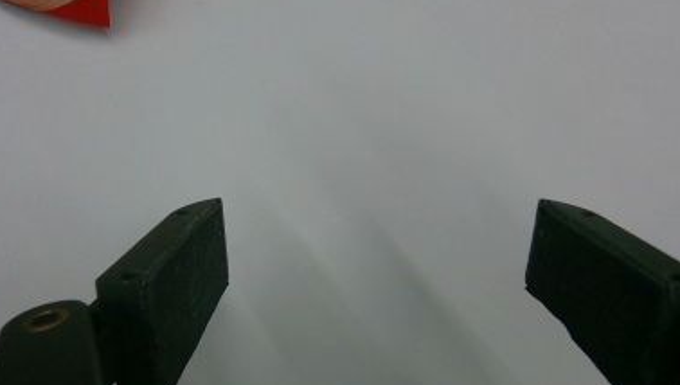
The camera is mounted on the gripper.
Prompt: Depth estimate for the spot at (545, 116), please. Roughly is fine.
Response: Close to 0.19 m.

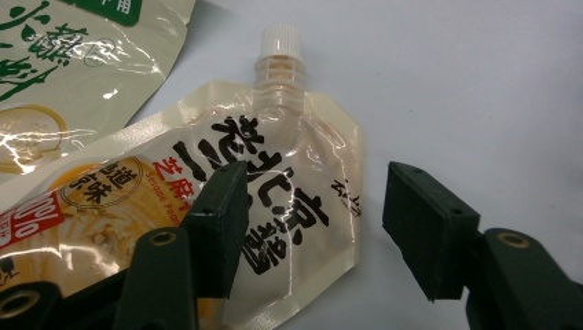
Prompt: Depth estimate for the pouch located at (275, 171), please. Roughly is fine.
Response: Close to 0.12 m.

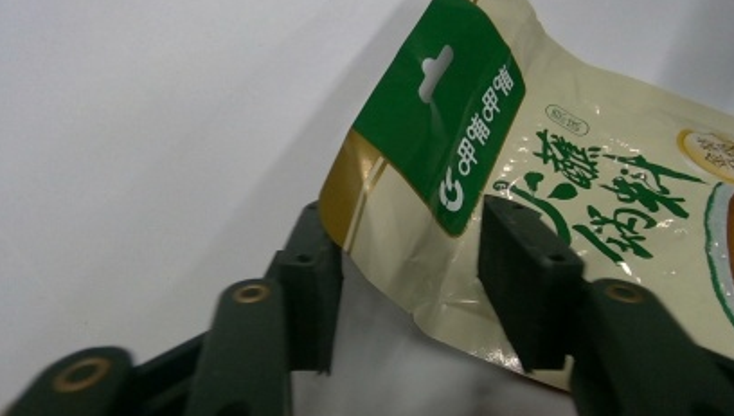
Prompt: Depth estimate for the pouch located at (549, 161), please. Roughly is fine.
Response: Close to 0.13 m.

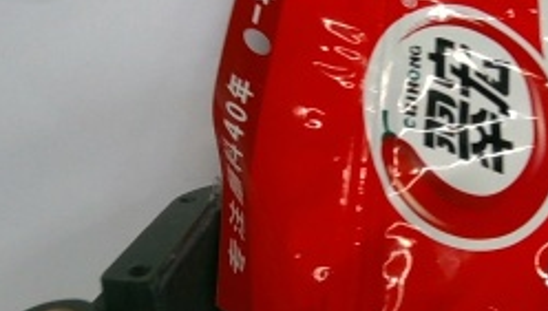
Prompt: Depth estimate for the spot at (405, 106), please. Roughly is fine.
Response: Close to 0.14 m.

